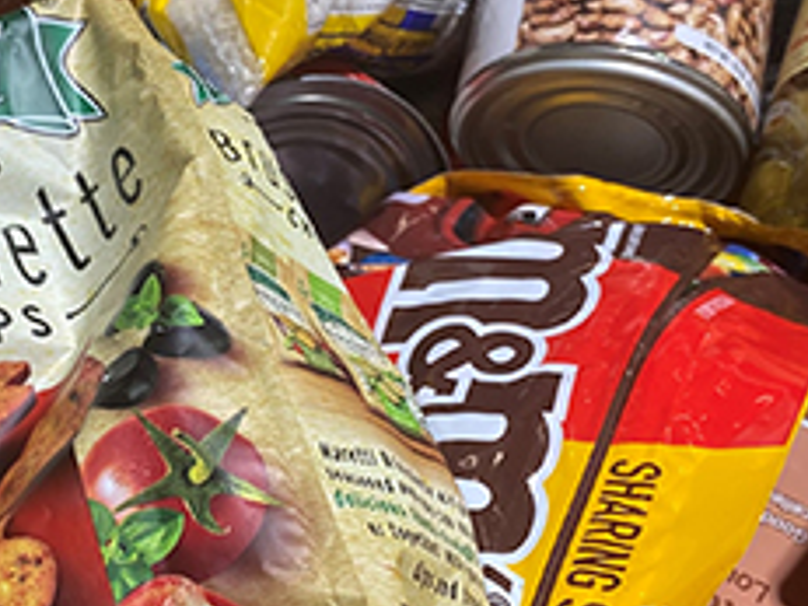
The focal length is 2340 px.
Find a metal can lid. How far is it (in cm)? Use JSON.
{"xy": [603, 120], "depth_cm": 56.4}
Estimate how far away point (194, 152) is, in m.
0.419
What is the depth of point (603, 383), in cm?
50.1
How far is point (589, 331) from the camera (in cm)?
51.1
